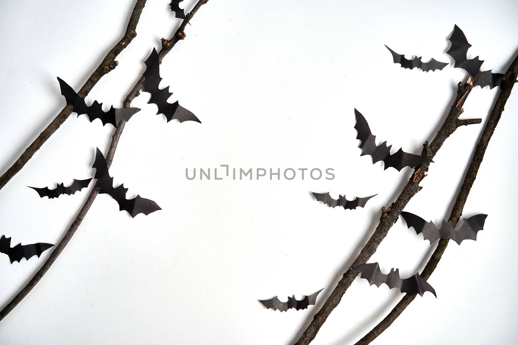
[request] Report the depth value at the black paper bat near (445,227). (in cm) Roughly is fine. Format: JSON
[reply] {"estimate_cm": 44}
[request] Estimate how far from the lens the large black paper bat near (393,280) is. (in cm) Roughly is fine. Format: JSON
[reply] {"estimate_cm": 43}
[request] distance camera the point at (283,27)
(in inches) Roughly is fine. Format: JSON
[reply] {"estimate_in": 18}
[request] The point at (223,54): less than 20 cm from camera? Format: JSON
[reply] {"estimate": false}
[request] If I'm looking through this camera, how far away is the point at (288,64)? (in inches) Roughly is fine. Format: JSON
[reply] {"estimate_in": 18}
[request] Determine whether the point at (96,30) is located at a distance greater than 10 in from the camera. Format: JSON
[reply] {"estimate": true}
